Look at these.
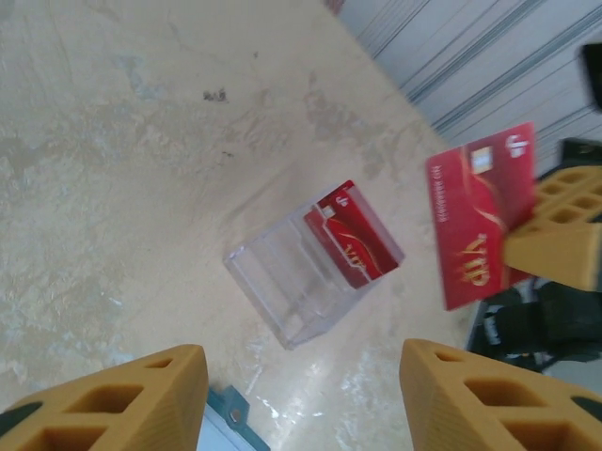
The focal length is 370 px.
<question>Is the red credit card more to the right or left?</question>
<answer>right</answer>
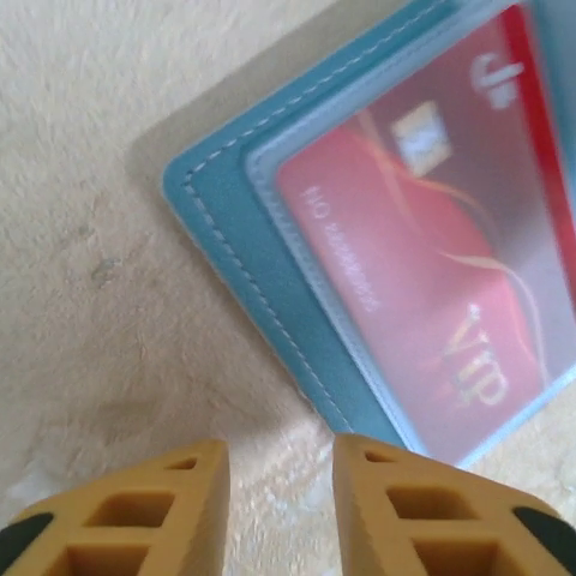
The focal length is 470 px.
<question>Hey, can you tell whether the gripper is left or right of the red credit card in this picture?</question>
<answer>left</answer>
